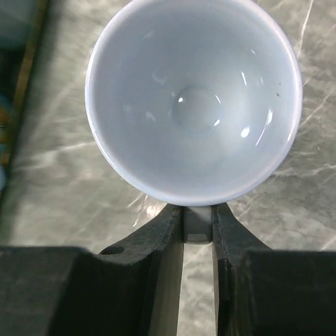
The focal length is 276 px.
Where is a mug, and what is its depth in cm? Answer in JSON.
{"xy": [196, 105], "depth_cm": 15.7}
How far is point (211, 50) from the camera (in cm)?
13.2
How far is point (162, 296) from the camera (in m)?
0.079
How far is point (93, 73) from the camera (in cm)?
10.9
